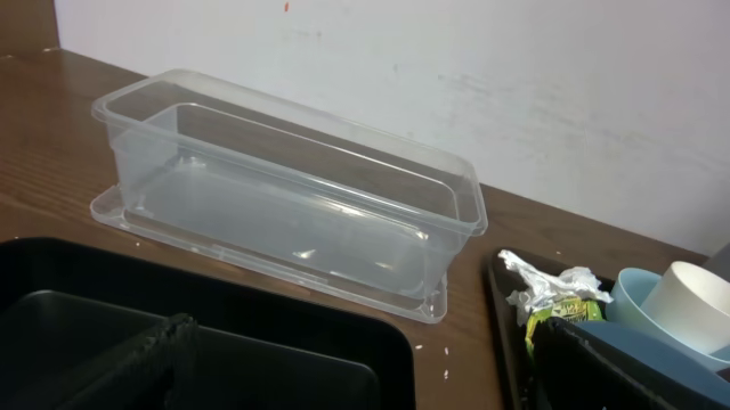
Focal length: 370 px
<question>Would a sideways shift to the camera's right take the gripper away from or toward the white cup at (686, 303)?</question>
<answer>toward</answer>
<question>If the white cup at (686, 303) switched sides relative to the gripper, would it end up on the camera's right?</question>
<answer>no</answer>
